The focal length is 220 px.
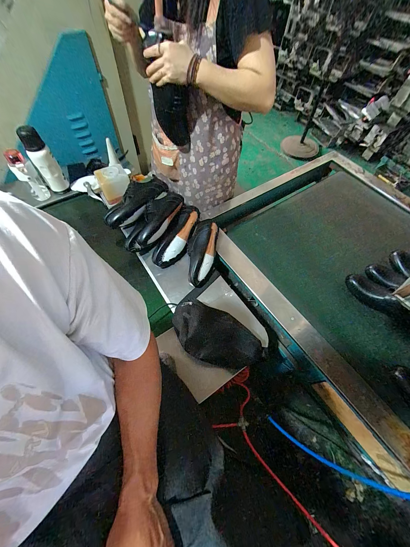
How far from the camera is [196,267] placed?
74.6cm

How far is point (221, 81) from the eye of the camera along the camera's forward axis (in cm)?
59.9

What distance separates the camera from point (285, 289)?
2.656 feet

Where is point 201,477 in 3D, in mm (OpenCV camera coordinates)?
(-8, 407, 435)

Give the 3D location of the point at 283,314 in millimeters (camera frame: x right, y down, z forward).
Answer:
(253, 134, 704)

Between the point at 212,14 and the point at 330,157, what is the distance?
36.13 inches

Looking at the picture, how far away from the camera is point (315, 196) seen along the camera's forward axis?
104.4cm

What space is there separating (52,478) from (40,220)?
13.59 inches

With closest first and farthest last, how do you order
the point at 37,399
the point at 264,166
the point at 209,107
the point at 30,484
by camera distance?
the point at 37,399, the point at 30,484, the point at 209,107, the point at 264,166

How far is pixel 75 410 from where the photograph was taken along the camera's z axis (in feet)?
0.940

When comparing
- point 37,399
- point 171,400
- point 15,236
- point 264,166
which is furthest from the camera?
point 264,166

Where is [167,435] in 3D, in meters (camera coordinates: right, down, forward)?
(-0.080, 0.341, 0.460)

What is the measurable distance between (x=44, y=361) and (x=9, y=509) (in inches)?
7.99

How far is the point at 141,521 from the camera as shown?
1.045 ft

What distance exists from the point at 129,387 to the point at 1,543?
20.0 centimetres

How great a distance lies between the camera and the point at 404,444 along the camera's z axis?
55.7 cm

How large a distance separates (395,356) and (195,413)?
2.025ft

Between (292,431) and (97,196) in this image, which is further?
(97,196)

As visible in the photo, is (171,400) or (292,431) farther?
(292,431)

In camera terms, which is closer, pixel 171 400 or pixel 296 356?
pixel 171 400

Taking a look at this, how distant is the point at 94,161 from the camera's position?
1.080m

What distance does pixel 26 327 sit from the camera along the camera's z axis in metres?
0.194

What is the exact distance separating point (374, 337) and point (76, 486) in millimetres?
838
